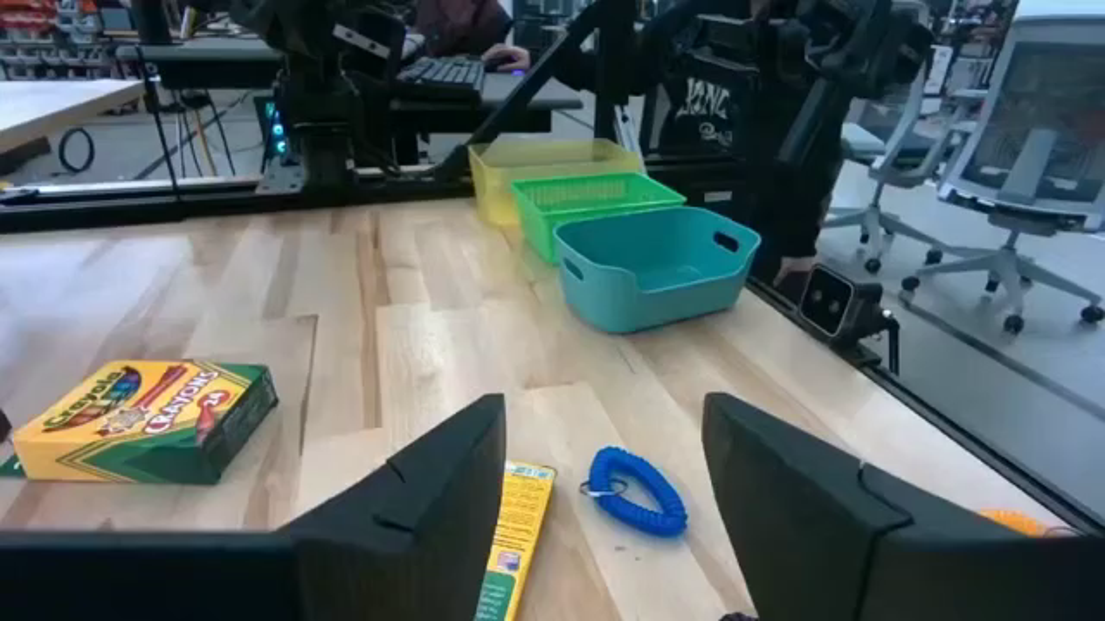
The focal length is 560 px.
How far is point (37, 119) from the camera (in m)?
0.38
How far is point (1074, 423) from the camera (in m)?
1.65
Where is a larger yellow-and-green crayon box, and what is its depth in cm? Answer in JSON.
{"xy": [156, 421], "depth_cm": 28.8}
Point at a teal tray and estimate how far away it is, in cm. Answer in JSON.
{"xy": [653, 264], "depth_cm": 50.4}
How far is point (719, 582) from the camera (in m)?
0.24
